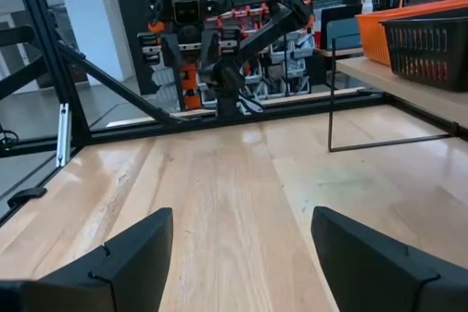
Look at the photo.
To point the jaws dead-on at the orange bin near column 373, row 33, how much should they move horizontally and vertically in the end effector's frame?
0.189 m to the right, 0.083 m up
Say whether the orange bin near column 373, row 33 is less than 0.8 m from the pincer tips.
Yes
